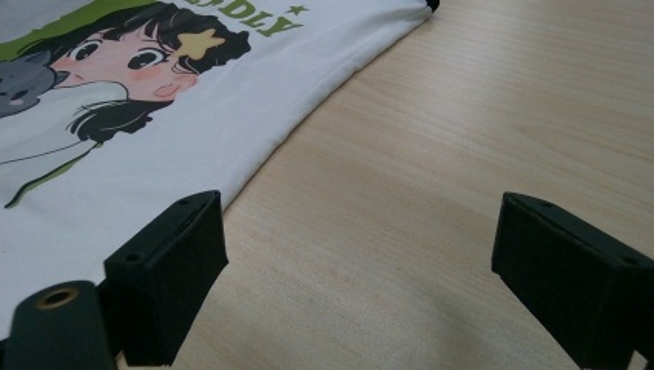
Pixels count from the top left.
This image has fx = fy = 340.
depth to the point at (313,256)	13.1 cm
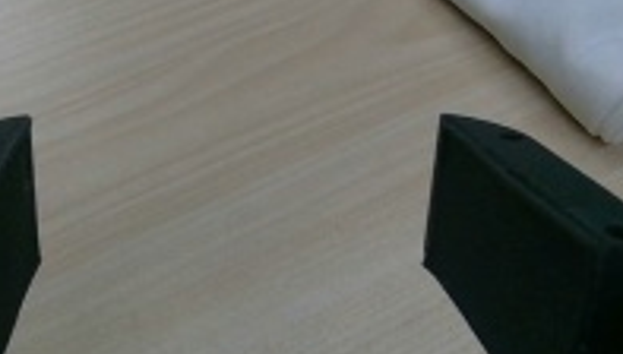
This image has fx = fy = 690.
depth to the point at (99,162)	21.9 cm
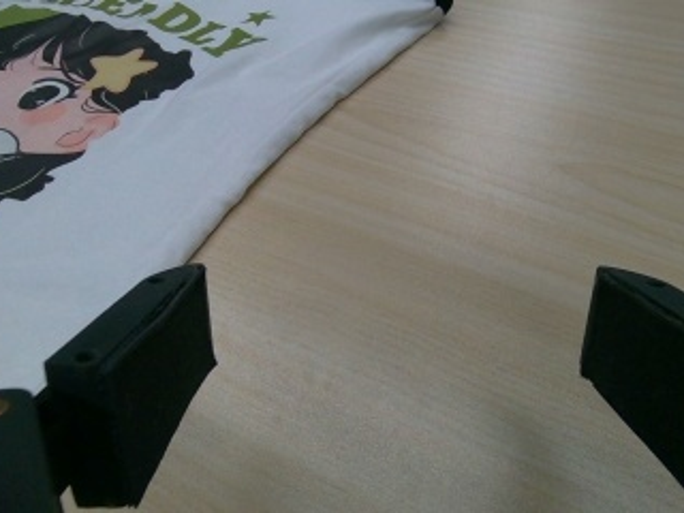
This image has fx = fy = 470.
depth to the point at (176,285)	8.4 cm
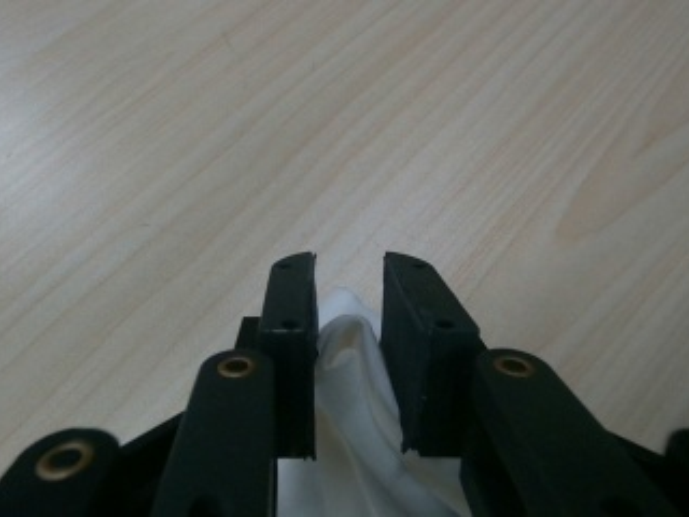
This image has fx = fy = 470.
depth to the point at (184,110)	18.9 cm
